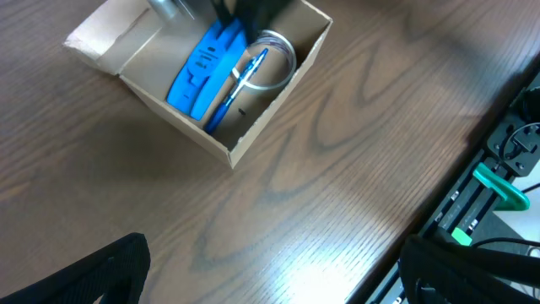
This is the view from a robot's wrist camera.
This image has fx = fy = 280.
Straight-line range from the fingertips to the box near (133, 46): 39.4 cm.
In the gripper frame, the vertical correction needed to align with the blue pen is 1.4 cm up.
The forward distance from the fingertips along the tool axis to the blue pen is 30.7 cm.
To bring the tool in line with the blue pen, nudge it left.
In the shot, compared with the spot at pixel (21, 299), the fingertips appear higher.
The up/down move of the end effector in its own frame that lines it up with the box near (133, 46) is 3.8 cm up.
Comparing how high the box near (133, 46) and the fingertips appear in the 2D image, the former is higher.
